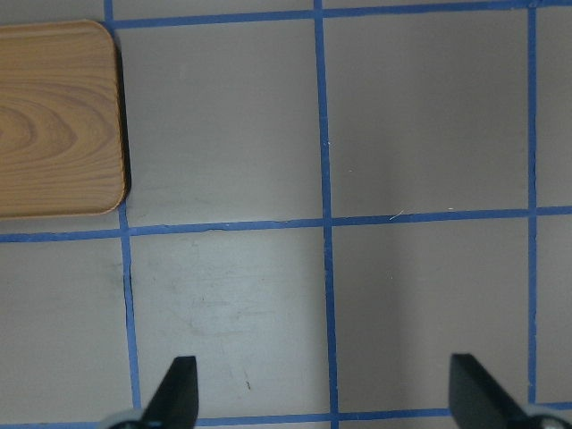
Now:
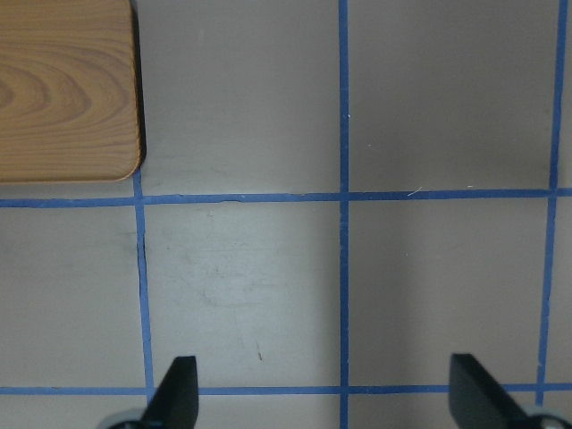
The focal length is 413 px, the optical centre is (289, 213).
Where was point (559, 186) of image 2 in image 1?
[538, 205]
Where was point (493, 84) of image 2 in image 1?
[468, 109]
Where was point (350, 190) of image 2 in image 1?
[333, 216]
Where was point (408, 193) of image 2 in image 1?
[390, 217]
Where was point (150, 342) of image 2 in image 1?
[138, 374]
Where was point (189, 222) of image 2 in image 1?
[174, 252]
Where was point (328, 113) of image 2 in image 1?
[308, 141]
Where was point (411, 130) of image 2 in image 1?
[390, 155]
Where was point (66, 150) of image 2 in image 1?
[52, 185]
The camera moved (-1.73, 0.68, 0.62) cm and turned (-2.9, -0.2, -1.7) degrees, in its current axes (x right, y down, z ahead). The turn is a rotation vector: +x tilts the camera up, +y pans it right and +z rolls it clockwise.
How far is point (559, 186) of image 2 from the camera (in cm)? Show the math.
Match in image 1: (538, 205)
Lens distortion: small
Without the rotation = (538, 205) rotated by (2.9, 0.2, 1.7) degrees = (541, 191)
Disparity in x = 541 − 559 = -18 px
Pixels from centre = 541 − 289 = 252 px
Depth = (focal length × move right − pixels from centre × move ahead) / disparity = (413 × (-1.73) − 252 × 0.62) / (-18) = (-714.49 − 156.24) / (-18) = -870.73 / (-18) = 48.4 cm
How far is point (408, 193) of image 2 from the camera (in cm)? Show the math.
Match in image 1: (390, 217)
Lens distortion: small
Without the rotation = (390, 217) rotated by (2.9, 0.2, 1.7) degrees = (392, 199)
Disparity in x = 392 − 408 = -16 px
Pixels from centre = 392 − 289 = 103 px
Depth = (focal length × move right − pixels from centre × move ahead) / disparity = (413 × (-1.73) − 103 × 0.62) / (-16) = (-714.49 − 63.86) / (-16) = -778.35 / (-16) = 48.6 cm
